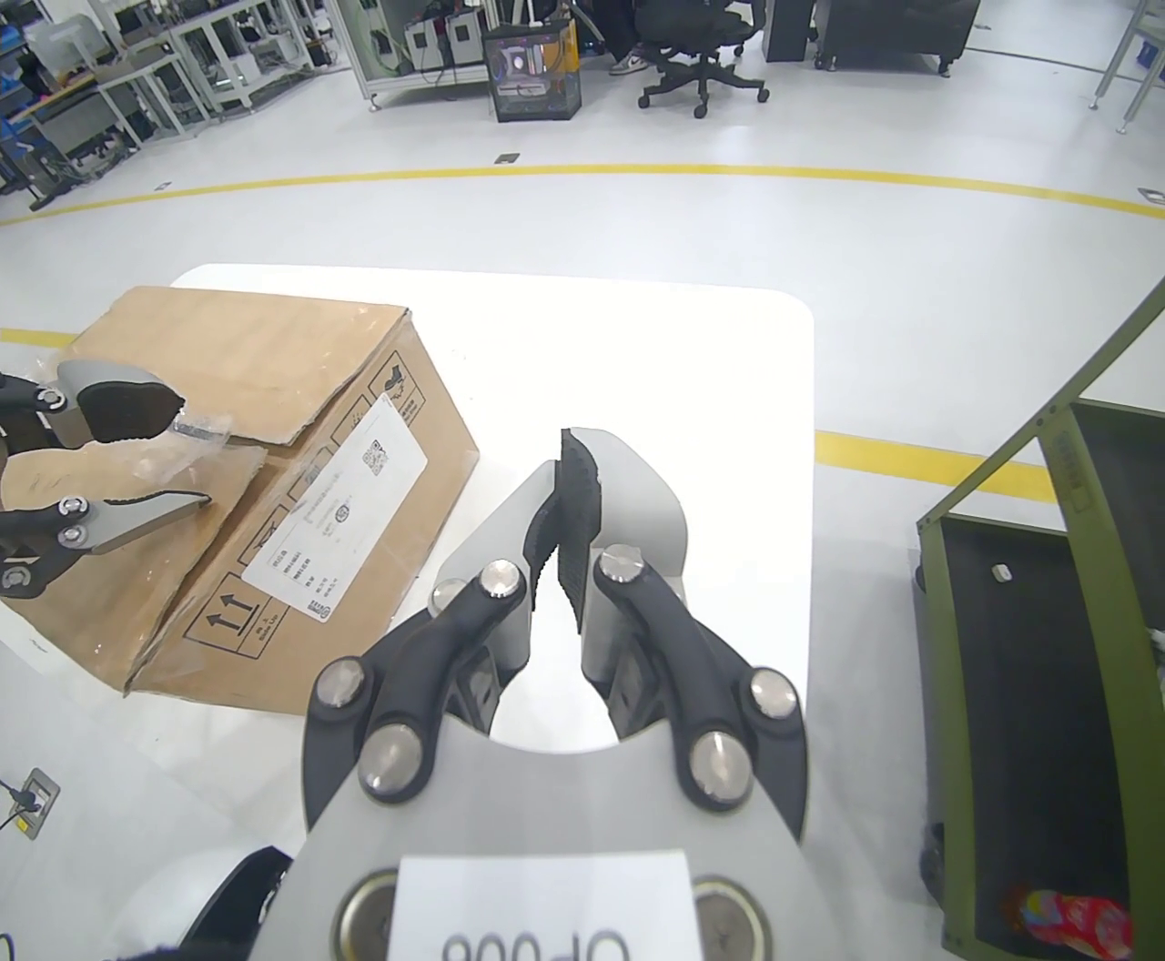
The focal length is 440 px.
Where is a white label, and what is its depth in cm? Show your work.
Position in the image: (351, 509)
Opposite edges: (281, 601), (411, 433)
Size in the image = √((411 - 281)² + (601 - 433)²) = 212 px
Real size ≈ 12.8 cm
Distance from the camera = focal length · real size / size in the image = 440 · 12.8 / 212 = 26.6 cm
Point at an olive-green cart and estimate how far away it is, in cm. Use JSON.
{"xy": [1000, 546], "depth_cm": 73.2}
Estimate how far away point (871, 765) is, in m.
0.690
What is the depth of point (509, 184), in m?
2.070
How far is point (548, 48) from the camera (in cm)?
223.8
